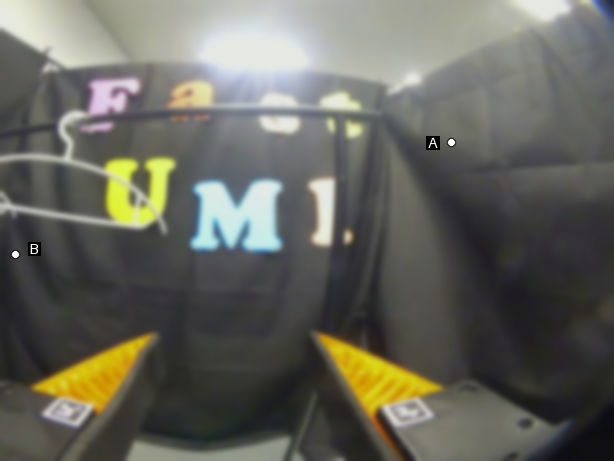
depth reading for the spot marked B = 79 cm
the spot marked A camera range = 89 cm
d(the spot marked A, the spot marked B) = 181 cm
